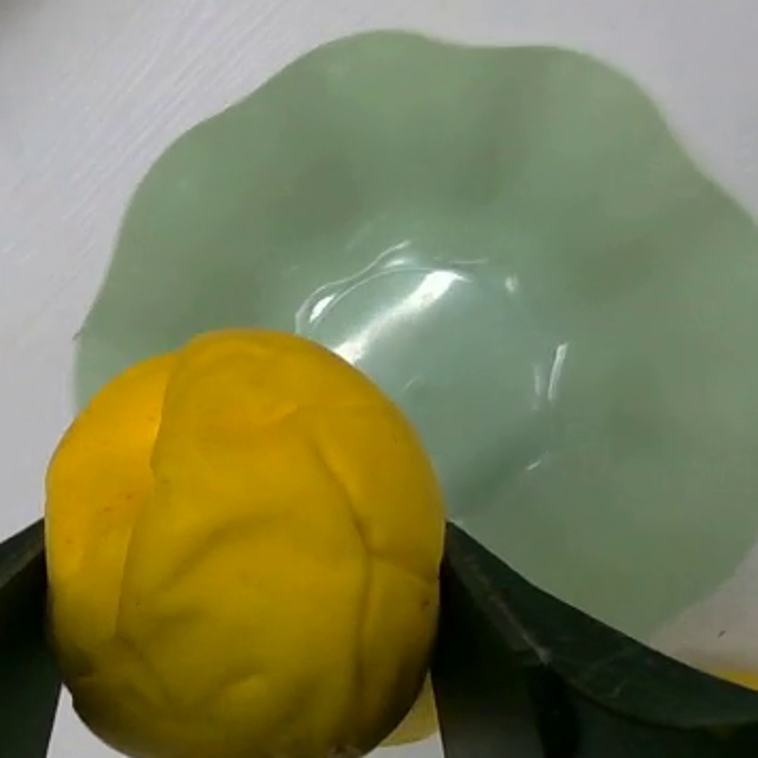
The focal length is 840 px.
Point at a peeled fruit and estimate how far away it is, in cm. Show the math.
Location: (247, 500)
Endpoints: (47, 554), (440, 554)
Apparent size = 440 - 47 = 393 px
Actual size ≈ 5.5 cm
Depth = focal length · actual size / apparent size = 840 · 5.5 / 393 = 11.8 cm
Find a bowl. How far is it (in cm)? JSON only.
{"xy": [485, 221], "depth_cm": 29.8}
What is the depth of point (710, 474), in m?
0.252
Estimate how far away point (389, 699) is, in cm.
11.2
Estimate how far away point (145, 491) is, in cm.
11.2
